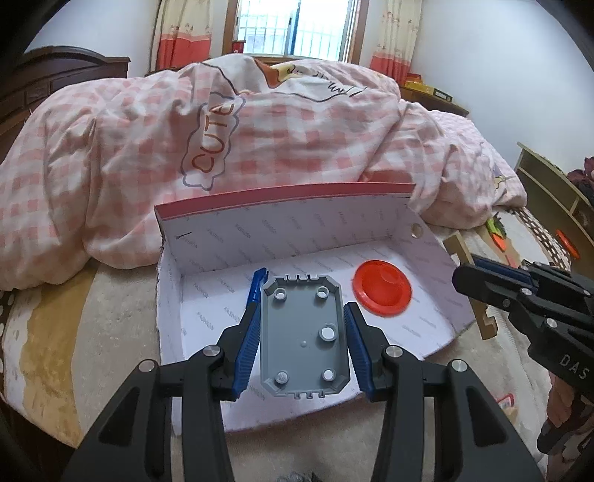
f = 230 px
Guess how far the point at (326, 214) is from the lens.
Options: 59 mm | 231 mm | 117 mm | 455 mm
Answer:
231 mm
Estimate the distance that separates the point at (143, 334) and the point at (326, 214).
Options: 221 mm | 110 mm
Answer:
221 mm
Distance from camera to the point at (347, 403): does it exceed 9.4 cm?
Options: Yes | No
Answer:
Yes
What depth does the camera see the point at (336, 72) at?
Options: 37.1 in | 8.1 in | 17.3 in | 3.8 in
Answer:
17.3 in
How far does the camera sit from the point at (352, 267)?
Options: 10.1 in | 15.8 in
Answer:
10.1 in
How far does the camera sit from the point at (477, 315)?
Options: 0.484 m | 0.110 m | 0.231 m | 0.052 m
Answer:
0.110 m
